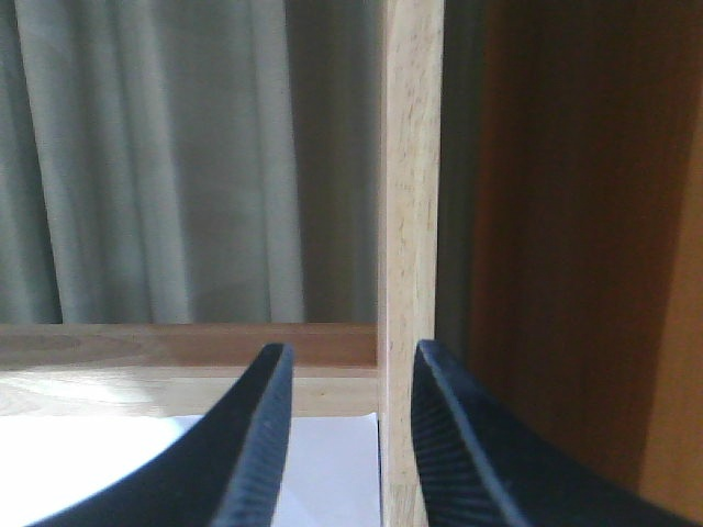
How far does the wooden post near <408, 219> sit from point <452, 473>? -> approx. 7.4 cm
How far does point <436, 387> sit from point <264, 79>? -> approx. 53.5 cm
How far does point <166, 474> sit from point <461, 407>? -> approx. 4.8 cm
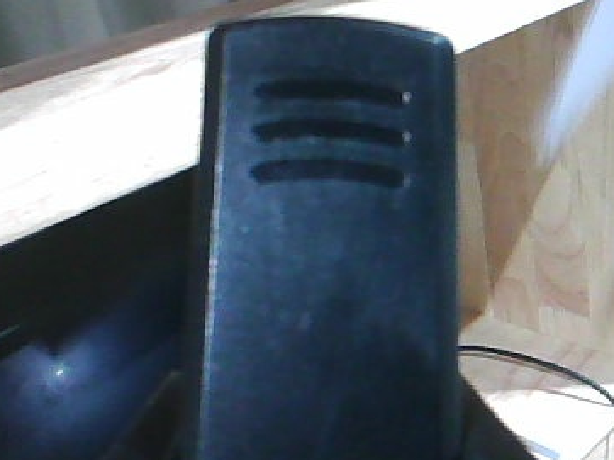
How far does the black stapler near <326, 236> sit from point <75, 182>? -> approx. 21.7 cm
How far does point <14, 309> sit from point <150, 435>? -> approx. 50.6 cm
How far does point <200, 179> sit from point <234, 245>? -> approx. 0.9 cm
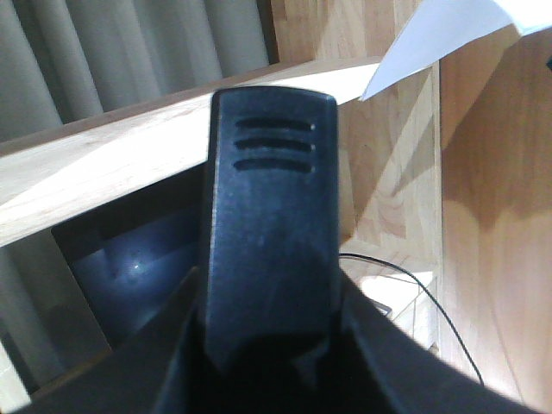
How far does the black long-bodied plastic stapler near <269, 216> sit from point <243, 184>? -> approx. 0.9 cm
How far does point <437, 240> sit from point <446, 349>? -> approx. 22.8 cm
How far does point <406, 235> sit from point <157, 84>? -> approx. 50.4 cm
